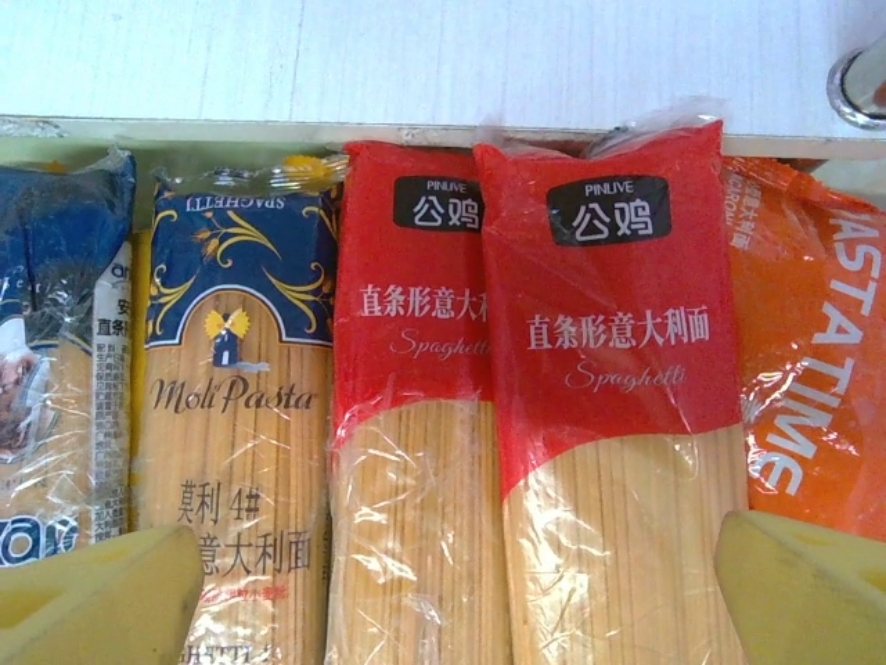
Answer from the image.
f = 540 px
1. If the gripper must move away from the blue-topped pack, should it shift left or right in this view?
Right
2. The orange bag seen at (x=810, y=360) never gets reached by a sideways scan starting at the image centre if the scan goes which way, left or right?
Left
